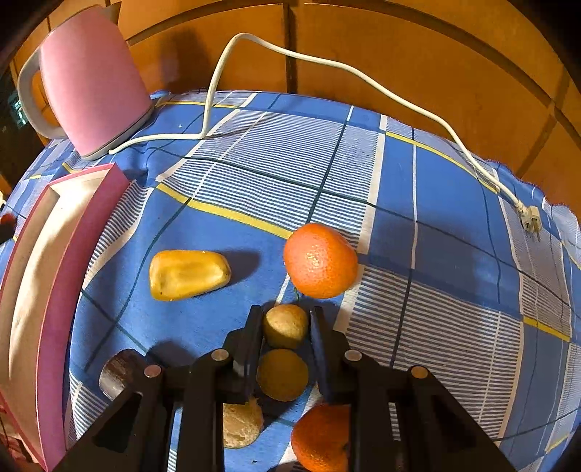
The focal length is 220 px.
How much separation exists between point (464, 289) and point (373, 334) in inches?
3.27

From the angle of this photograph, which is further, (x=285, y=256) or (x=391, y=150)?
(x=391, y=150)

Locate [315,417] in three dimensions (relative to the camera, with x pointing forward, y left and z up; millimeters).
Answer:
(77, -13, -71)

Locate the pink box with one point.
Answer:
(55, 276)

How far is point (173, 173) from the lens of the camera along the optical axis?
6.76 inches

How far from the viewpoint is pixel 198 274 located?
0.11 metres

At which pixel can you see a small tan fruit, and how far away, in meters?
(286,326), 0.105 meters

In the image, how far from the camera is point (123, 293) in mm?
122

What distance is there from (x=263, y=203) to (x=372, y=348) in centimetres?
12.1

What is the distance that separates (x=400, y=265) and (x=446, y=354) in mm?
69

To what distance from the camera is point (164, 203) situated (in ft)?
0.50

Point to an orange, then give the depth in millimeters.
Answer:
(320, 260), 104 millimeters

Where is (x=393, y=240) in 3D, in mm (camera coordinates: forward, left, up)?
(143, -75, 9)

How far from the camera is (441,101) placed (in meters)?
0.18

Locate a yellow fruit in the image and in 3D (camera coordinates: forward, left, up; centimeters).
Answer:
(189,275), at (11.0, 5.1, -1.1)

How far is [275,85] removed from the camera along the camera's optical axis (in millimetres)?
261

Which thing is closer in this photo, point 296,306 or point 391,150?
point 296,306

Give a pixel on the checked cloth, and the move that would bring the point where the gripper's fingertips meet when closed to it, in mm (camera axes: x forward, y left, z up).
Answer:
(436, 203), offset (29, -129, 79)

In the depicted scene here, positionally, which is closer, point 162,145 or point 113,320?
point 113,320

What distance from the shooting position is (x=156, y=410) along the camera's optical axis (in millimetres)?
46

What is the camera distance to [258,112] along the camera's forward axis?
0.22 metres

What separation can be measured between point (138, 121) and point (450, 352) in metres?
0.41
